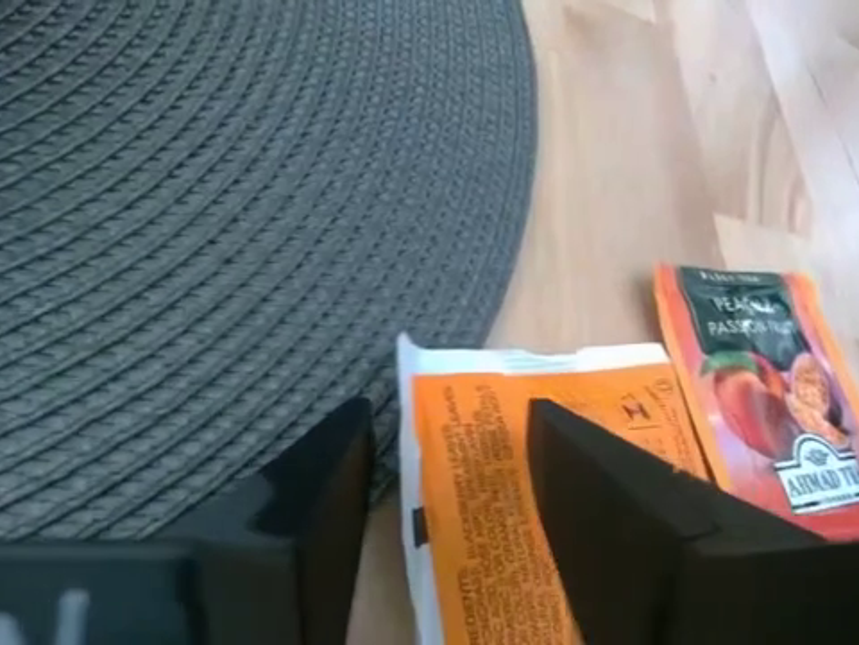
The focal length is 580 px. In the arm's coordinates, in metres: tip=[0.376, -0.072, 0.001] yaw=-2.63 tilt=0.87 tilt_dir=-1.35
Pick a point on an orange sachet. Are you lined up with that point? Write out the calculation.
Orange sachet: at (793, 445)
Where the gripper would land if lowered straight down: (450, 430)
Offset right in the picture ≈ 0.095 m
Offset up in the picture ≈ 0.006 m (as if seen from straight overhead; perspective puts the point's pixel below the landing spot)
Picture right, in the arm's axes = (cos(yaw), sin(yaw)) = (cos(-2.63), sin(-2.63)) = (-0.872, -0.490)
Picture up, in the arm's axes = (-sin(yaw), cos(yaw)) = (0.490, -0.872)
Move = offset right × picture right + offset up × picture up = 0.095 × (-0.872, -0.490) + 0.006 × (0.490, -0.872) = (-0.080, -0.052) m
Target = tip + move = (0.376, -0.072) + (-0.080, -0.052) = (0.296, -0.124) m
Distance to move = √((-0.080)² + (-0.052)²) = 0.095 m
Lined up (within 0.02 m)? 0.095 ≥ 0.02, so no
